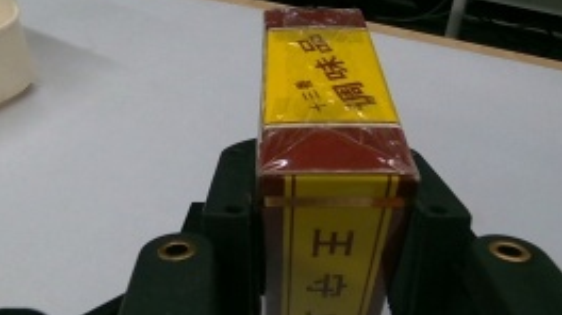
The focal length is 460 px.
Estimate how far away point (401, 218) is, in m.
0.075
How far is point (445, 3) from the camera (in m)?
1.775
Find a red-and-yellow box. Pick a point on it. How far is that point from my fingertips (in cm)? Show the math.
Where the fingertips would meet: at (312, 188), depth ≈ 11.2 cm
Red-and-yellow box: at (337, 173), depth ≈ 6.9 cm
Ahead = object depth - fingertip depth = 6.9 - 11.2 = -4.3 cm
Right of the fingertips ≈ 0.0 cm
Down from the fingertips ≈ -0.5 cm
Distance = sqrt(ahead^2 + right^2 + down^2) = sqrt((-4.3)^2 + 0.0^2 + (-0.5)^2) = 4.3 cm
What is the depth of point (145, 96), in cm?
30.9
